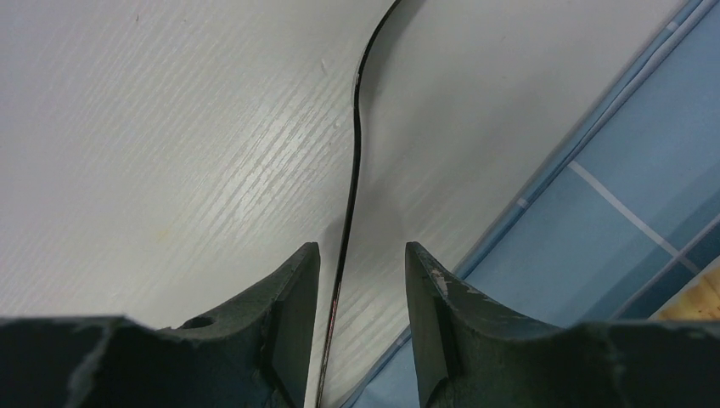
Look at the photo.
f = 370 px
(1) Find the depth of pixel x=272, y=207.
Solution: Looking through the camera, pixel x=272, y=207 is about 157mm away.
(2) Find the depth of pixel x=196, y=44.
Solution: Looking through the camera, pixel x=196, y=44 is about 145mm away.
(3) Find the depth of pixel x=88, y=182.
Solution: Looking through the camera, pixel x=88, y=182 is about 160mm away.
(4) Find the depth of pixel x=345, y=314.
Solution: Looking through the camera, pixel x=345, y=314 is about 165mm away.
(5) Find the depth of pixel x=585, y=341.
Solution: Looking through the camera, pixel x=585, y=341 is about 33mm away.
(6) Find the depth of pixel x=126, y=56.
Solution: Looking through the camera, pixel x=126, y=56 is about 148mm away.
